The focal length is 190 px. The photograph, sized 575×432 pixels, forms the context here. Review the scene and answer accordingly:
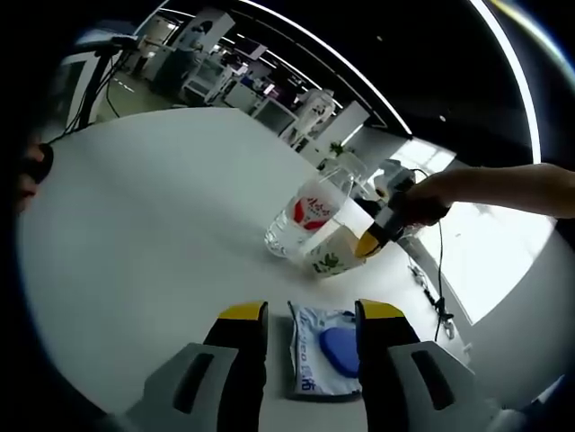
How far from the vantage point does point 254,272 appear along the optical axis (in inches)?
8.67

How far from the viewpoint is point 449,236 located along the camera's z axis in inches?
86.91

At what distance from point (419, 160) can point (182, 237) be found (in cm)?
432.9

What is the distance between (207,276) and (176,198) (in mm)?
114

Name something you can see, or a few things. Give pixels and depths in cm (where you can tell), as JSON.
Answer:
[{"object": "white paper cup", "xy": [327, 256], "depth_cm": 29.3}, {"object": "white table", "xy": [153, 207], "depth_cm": 16.2}, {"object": "clear plastic bottle", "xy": [304, 213]}]

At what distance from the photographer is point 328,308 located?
269 millimetres

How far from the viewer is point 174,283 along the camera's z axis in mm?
133

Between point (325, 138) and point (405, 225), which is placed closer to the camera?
point (405, 225)

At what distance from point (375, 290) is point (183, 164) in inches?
19.96

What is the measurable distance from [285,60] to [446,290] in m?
6.092

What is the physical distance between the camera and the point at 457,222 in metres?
2.177

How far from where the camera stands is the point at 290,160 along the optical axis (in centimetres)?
79.5

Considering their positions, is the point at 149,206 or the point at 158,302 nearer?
the point at 158,302

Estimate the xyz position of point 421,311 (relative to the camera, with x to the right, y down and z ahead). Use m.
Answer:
(0.489, 0.381, 0.635)

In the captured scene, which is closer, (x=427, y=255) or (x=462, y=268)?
(x=462, y=268)

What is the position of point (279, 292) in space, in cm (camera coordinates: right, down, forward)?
(-3.4, 8.8, 22.6)

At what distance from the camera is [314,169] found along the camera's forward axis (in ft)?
3.394

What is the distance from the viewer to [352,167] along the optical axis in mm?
224
